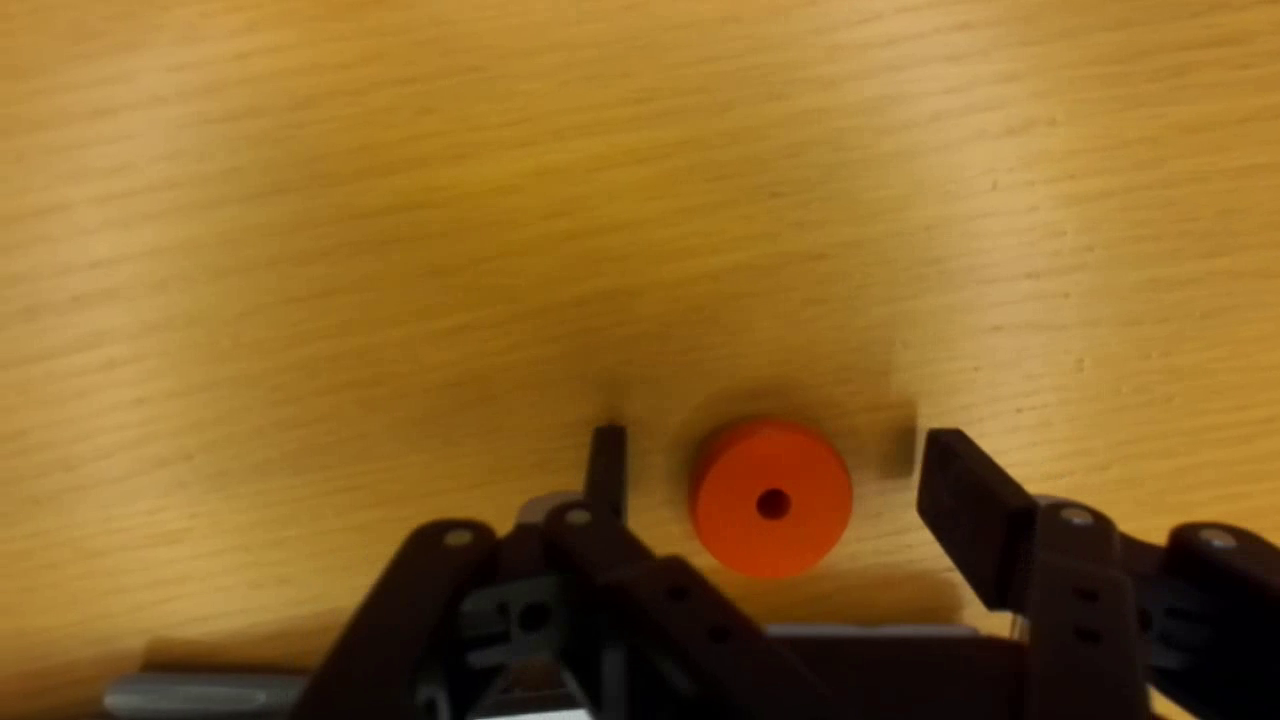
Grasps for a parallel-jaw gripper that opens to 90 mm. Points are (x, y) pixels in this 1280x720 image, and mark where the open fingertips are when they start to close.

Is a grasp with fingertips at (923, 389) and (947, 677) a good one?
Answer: No

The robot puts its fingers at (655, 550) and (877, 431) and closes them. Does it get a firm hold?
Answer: Yes

